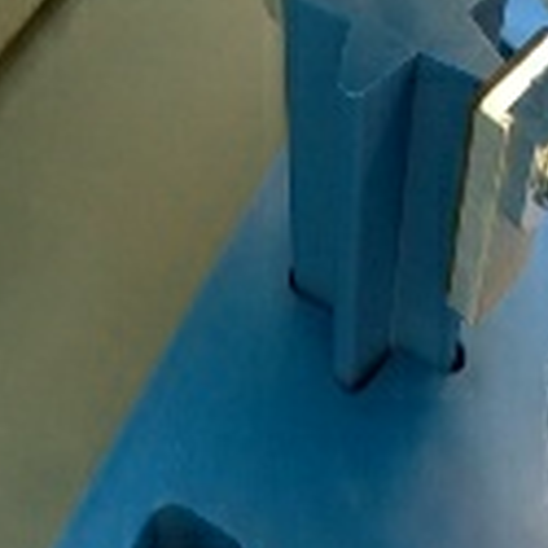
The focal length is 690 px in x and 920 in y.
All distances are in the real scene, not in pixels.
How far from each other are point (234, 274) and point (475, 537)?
0.246ft

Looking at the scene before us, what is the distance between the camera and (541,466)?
0.472ft

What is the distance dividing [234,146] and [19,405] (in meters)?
0.104

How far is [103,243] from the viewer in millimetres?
244

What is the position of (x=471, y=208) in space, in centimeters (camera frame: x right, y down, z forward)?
(3.3, -0.8, 11.3)

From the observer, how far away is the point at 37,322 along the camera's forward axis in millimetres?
230

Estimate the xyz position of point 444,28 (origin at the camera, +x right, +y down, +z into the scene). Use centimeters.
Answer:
(2.9, -3.1, 11.6)

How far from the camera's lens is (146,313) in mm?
230

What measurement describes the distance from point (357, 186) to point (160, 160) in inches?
6.17

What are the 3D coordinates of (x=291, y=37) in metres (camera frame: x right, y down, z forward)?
(0.004, -0.032, 0.128)

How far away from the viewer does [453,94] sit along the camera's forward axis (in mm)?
113

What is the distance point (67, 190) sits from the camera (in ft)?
0.844

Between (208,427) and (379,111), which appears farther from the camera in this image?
(208,427)

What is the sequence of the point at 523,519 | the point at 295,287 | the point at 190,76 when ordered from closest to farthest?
the point at 523,519 < the point at 295,287 < the point at 190,76

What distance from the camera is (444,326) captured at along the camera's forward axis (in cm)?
14.1

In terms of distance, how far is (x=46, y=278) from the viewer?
0.238 m

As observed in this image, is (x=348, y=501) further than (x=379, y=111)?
Yes

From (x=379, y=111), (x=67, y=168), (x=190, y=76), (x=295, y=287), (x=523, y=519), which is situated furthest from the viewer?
(x=190, y=76)

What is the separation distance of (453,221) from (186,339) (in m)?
0.070

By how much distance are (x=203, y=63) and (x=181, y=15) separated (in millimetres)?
27

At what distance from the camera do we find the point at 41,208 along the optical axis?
9.96 inches

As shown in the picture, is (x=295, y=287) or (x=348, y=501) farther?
(x=295, y=287)

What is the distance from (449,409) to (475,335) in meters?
0.018
